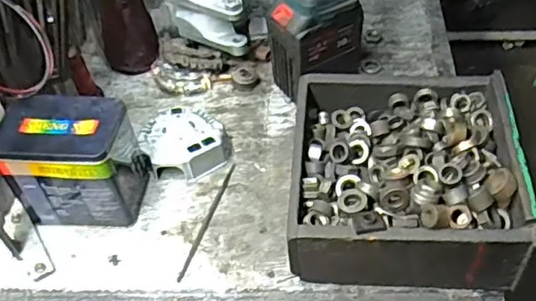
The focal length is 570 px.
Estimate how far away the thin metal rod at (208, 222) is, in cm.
67.4
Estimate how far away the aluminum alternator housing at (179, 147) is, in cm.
73.3
